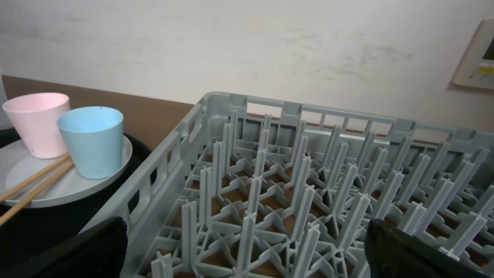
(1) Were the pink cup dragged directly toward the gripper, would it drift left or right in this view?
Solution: Right.
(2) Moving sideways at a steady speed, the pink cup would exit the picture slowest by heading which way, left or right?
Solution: Right.
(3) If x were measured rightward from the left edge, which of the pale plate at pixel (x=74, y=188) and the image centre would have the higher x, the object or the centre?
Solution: The centre.
